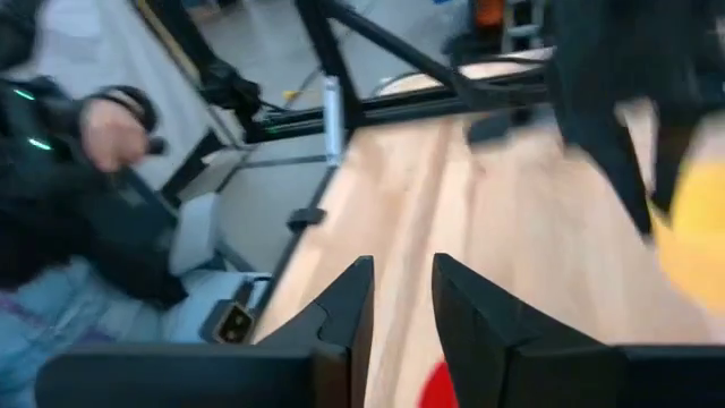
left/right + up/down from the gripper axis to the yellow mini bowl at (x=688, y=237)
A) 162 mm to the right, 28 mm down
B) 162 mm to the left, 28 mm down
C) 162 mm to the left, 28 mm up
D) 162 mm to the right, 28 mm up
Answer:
A
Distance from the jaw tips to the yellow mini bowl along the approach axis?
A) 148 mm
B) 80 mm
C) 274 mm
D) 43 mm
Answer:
B
